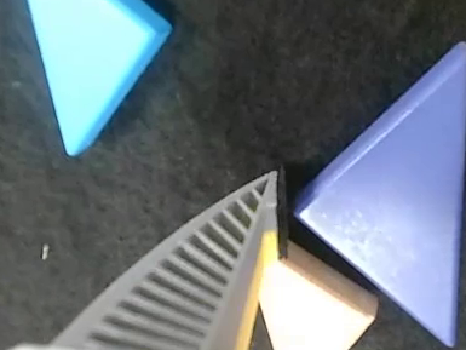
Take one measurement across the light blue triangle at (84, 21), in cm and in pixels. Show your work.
Physical size ≈ 2.1 cm
Edges: (36, 34), (148, 6)
Apparent size = sqrt((148 - 36)^2 + (34 - 6)^2) = 115 px
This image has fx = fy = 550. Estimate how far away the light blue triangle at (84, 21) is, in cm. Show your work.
Depth = focal length * physical size / apparent size = 550 * 2.1 / 115 = 10.0 cm
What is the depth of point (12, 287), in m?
0.133
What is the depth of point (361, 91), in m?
0.108
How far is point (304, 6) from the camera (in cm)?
10.4
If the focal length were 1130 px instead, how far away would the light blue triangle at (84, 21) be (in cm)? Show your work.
Depth = focal length * physical size / apparent size = 1130 * 2.1 / 115 = 20.6 cm
